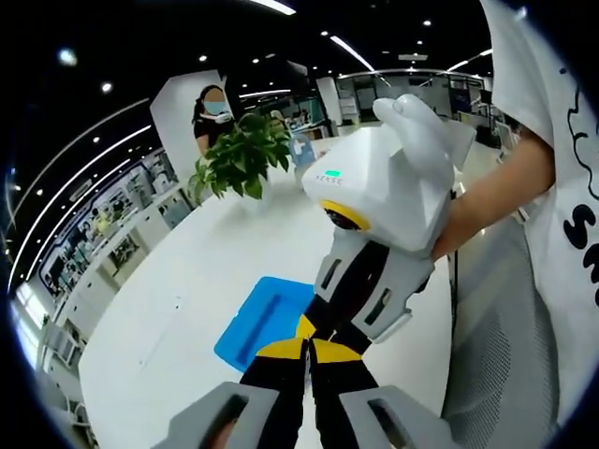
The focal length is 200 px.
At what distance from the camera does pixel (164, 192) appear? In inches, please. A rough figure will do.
91 inches
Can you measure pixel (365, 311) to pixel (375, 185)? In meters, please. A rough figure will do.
0.08 meters
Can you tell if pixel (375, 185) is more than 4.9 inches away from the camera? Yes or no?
No
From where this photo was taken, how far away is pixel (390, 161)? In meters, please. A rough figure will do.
0.08 meters
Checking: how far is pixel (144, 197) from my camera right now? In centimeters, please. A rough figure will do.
208 centimeters
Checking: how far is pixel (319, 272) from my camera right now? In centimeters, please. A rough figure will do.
16 centimeters
